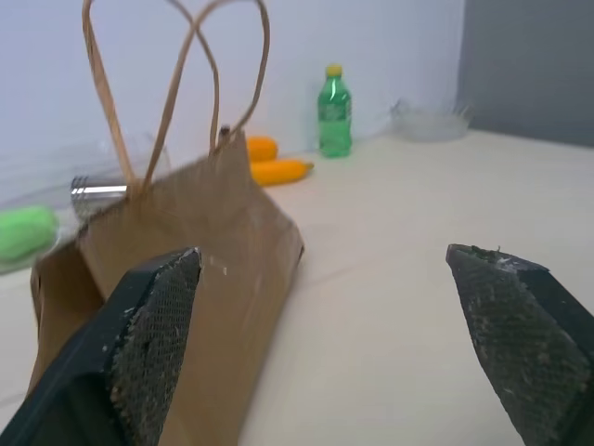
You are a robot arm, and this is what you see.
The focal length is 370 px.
What's the distance from my viewpoint to the bag near [227, 255] in cm? Format: JSON
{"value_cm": 23.0}

What is the distance between the spot at [358, 279] and the bag near [227, 255], measured point to point in cm? Format: JSON
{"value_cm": 13.7}

Depth estimate for the spot at [510, 413], please. (Unit: cm) Format: JSON
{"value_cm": 7.4}

Verify: the spot at [501, 397] has smaller depth from the camera than the spot at [358, 279]. Format: JSON
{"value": true}

the spot at [546, 430] further than 10 cm from cam
Format: JSON
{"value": false}

Estimate the camera's range to the spot at [277, 208]. (Unit: cm) Format: JSON
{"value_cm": 32.2}

